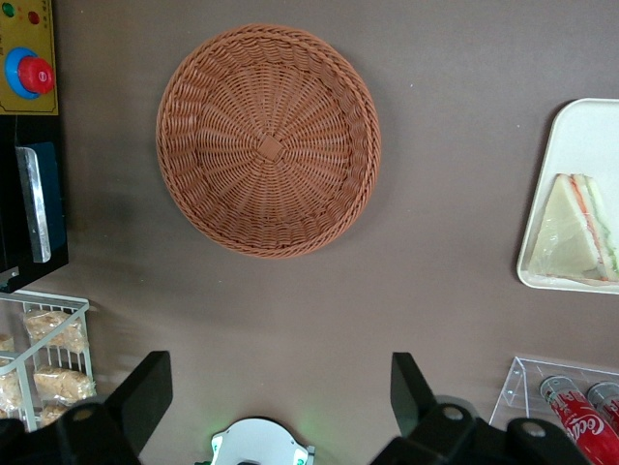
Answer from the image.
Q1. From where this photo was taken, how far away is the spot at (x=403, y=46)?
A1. Approx. 0.470 m

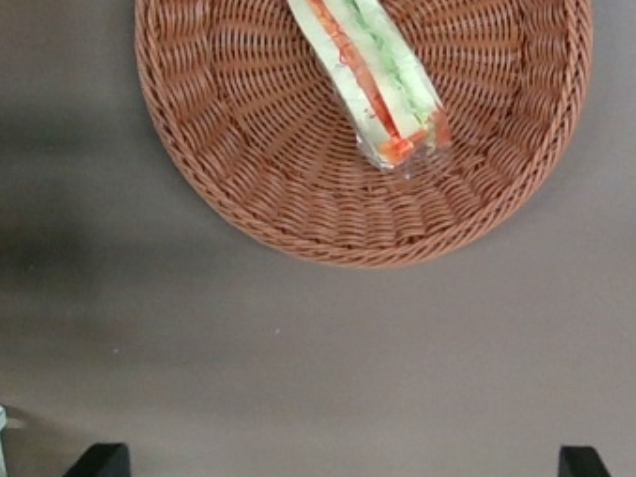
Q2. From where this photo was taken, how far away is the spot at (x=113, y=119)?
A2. Approx. 0.554 m

